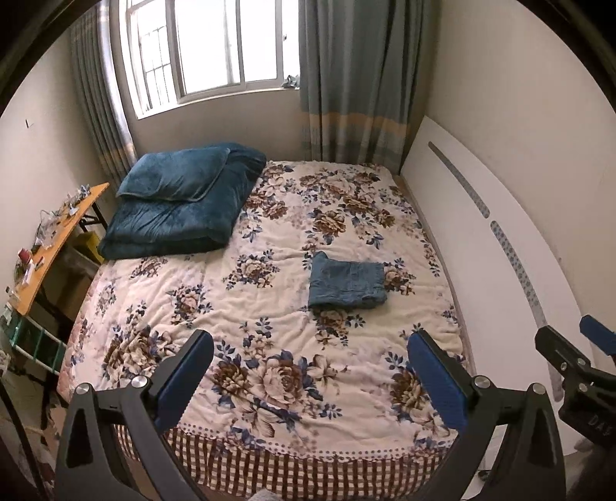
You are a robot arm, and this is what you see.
The spot at pixel [245, 319] appears at a camera distance of 81.0 cm.
The camera is separated from the spot at pixel [352, 94] by 122.9 cm.
The spot at pixel [192, 287] appears at a camera distance of 88.3 cm.
